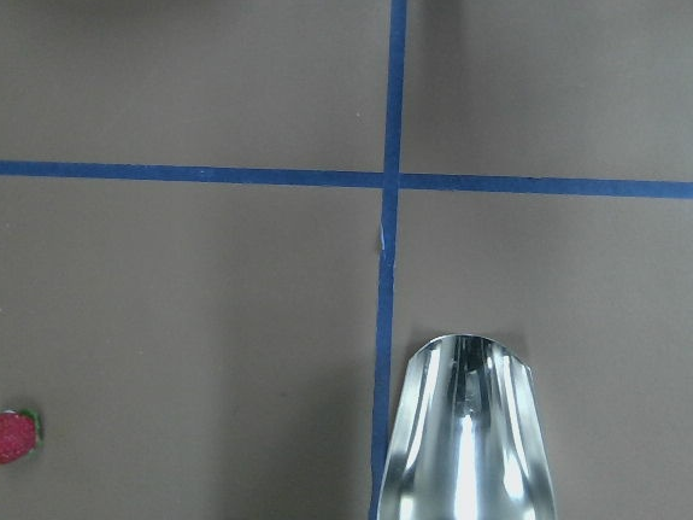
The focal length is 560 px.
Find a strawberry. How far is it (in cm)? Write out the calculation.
Location: (11, 436)
Edges: (16, 409), (16, 460)
Span in pixels = 460 - 409 = 51 px
Real span: about 3.1 cm
Depth = focal length * real span / span in pixels = 560 * 3.1 / 51 = 34.0 cm
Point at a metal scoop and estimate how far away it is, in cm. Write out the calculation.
Location: (471, 436)
Edges: (393, 427), (539, 427)
Span in pixels = 539 - 393 = 146 px
Real span: about 8.5 cm
Depth = focal length * real span / span in pixels = 560 * 8.5 / 146 = 32.6 cm
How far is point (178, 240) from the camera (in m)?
0.363
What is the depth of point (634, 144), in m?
0.340
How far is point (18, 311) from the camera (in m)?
0.371
